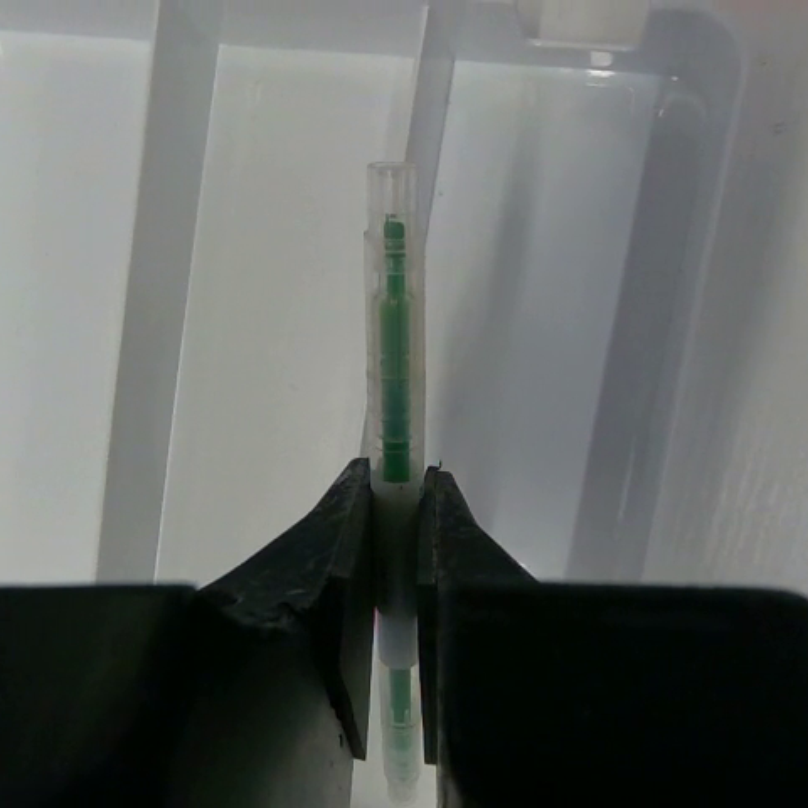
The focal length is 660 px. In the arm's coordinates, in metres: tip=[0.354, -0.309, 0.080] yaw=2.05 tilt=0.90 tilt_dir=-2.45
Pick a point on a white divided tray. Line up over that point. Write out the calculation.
White divided tray: pixel (278, 287)
Spot straight below the gripper: (460, 460)
Gap right in the picture ≈ -0.061 m
Gap up in the picture ≈ 0.056 m
Picture right, in the arm's axes = (cos(yaw), sin(yaw)) = (cos(2.05), sin(2.05)) = (-0.461, 0.887)
Picture up, in the arm's axes = (-sin(yaw), cos(yaw)) = (-0.887, -0.461)
Move = gap right × picture right + gap up × picture up = -0.061 × (-0.461, 0.887) + 0.056 × (-0.887, -0.461) = (-0.022, -0.080) m
Target = tip + move = (0.354, -0.309) + (-0.022, -0.080) = (0.332, -0.389) m
Length of the move = √((-0.022)² + (-0.080)²) = 0.083 m
Lined up to begin with (within 0.02 m)? 0.083 ≥ 0.02, so no
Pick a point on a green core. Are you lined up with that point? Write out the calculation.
Green core: pixel (391, 303)
Spot straight below the gripper: (460, 460)
Gap right in the picture ≈ 0.013 m (as if seen from straight overhead; perspective puts the point's pixel left of the landing spot)
Gap up in the picture ≈ 0.034 m
Picture right, in the arm's axes = (cos(yaw), sin(yaw)) = (cos(2.05), sin(2.05)) = (-0.461, 0.887)
Picture up, in the arm's axes = (-sin(yaw), cos(yaw)) = (-0.887, -0.461)
Move = gap right × picture right + gap up × picture up = 0.013 × (-0.461, 0.887) + 0.034 × (-0.887, -0.461) = (-0.036, -0.004) m
Target = tip + move = (0.354, -0.309) + (-0.036, -0.004) = (0.318, -0.313) m
Length of the move = √((-0.036)² + (-0.004)²) = 0.036 m
Lined up (within 0.02 m)? 0.036 ≥ 0.02, so no
